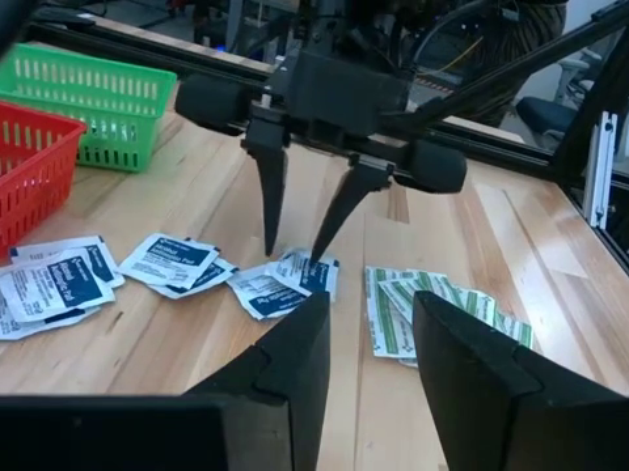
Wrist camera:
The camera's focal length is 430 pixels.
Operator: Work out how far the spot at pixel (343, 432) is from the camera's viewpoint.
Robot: 21 cm
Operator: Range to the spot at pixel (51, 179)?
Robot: 27 cm
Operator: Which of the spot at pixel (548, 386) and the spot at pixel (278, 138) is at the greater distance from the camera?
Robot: the spot at pixel (278, 138)
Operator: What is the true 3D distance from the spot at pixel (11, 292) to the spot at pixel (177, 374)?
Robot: 10 cm
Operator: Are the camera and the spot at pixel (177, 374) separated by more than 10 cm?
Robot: yes
